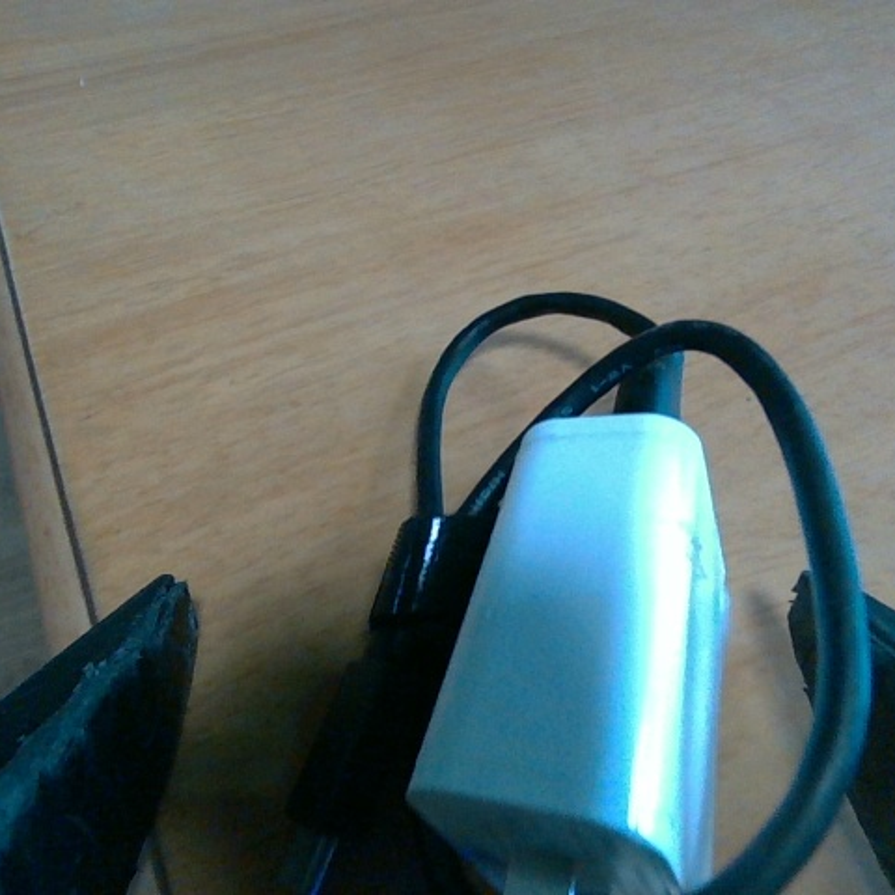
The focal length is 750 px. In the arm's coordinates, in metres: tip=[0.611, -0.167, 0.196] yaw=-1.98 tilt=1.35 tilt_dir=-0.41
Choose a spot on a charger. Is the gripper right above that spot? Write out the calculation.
Charger: pixel (567, 759)
Going straight down, the gripper lands at: (490, 592)
Gap right in the picture ≈ 0.004 m
Gap up in the picture ≈ -0.031 m
Picture right, in the arm's axes = (cos(yaw), sin(yaw)) = (cos(-1.98), sin(-1.98)) = (-0.398, -0.917)
Picture up, in the arm's axes = (-sin(yaw), cos(yaw)) = (0.917, -0.398)
Move = gap right · picture right + gap up · picture up = 0.004 · (-0.398, -0.917) + (-0.031) · (0.917, -0.398) = (-0.030, 0.009) m
Goal = tip + move = (0.611, -0.167) + (-0.030, 0.009) = (0.581, -0.158) m
Distance to move = √((-0.030)² + 0.009²) = 0.031 m
Lined up (within 0.02 m)? 0.031 ≥ 0.02, so no
